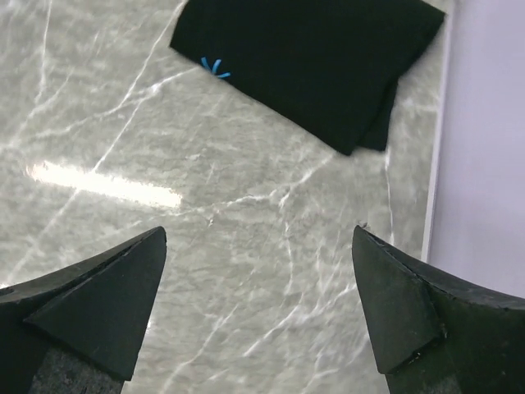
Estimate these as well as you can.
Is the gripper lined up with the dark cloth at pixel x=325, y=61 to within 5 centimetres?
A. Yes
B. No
B
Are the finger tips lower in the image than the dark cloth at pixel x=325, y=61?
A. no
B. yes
B
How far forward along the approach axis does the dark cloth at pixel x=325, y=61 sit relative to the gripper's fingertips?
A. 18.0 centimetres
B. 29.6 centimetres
B
